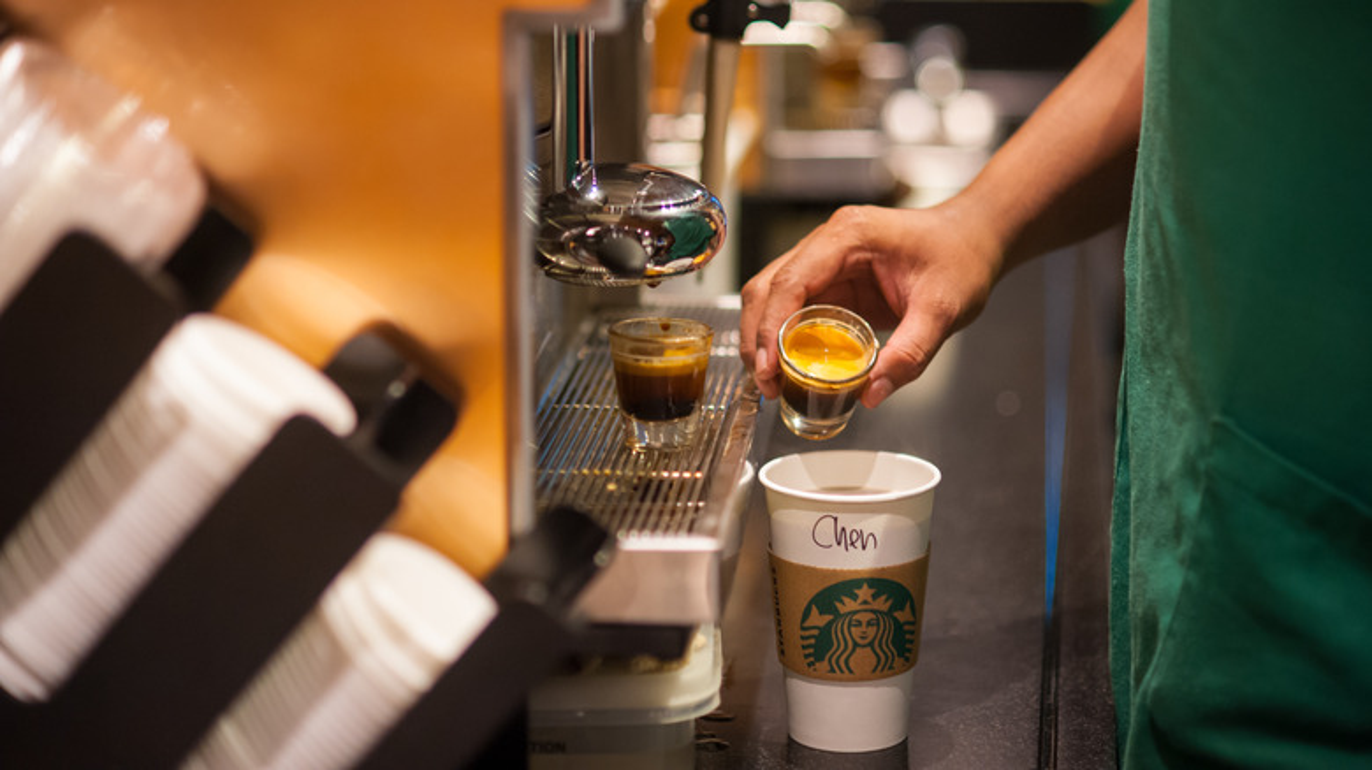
1. Please tell me how long the glass shot of espresso near (824,368) is.
6.9 cm
2. Depth of the chrome dispensing spout near (614,199) from the viewer?
104.2 cm
3. What length does the chrome dispensing spout near (614,199) have?
12.8 cm
4. What would a ruler say the cup rim near (846,496) is, lengthwise?
8.6 cm
5. The white cup near (850,591) length?
13.9 cm
6. how wide the glass shot of espresso near (824,368) is?
4.4 cm
7. So how far is the glass shot of espresso near (824,368) from the white cup near (850,591)?
16.3 cm
